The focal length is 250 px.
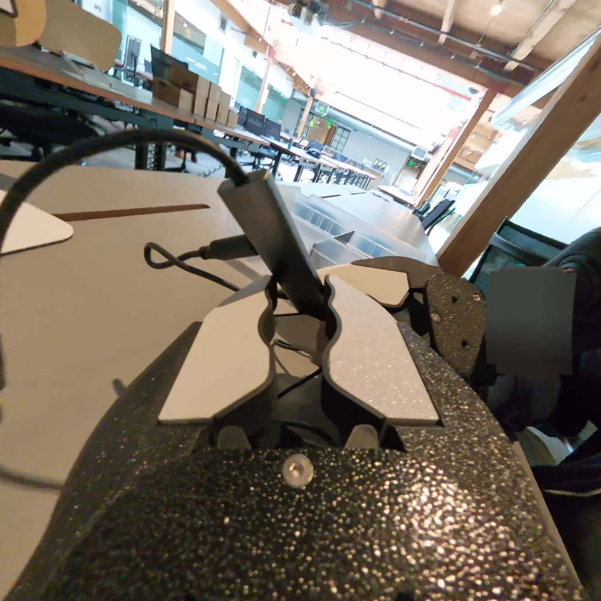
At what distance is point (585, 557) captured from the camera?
7.92 inches

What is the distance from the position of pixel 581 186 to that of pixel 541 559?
450.9 centimetres

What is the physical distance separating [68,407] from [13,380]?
0.037m

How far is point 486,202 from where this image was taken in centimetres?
136.9

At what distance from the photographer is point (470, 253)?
148.4 centimetres

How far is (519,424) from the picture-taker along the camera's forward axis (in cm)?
27.2

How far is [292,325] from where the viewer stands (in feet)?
0.481

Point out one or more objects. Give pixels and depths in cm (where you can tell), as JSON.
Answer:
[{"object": "bench", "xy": [81, 309], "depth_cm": 21.1}, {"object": "hub", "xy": [276, 247], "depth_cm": 11.1}, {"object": "cable plug", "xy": [227, 249]}]

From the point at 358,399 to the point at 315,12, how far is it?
692.3 cm

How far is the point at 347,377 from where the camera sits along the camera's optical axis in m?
0.072

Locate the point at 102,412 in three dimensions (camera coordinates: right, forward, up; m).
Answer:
(-0.124, 0.158, -0.070)

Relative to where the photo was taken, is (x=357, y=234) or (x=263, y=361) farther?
(x=357, y=234)

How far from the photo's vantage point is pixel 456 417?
0.062 metres

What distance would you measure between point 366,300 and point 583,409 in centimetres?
37.3

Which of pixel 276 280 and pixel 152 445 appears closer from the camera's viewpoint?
pixel 152 445

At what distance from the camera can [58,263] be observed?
242 millimetres

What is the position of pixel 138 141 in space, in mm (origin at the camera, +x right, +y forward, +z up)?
(-46, 72, 45)

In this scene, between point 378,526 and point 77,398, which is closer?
point 378,526
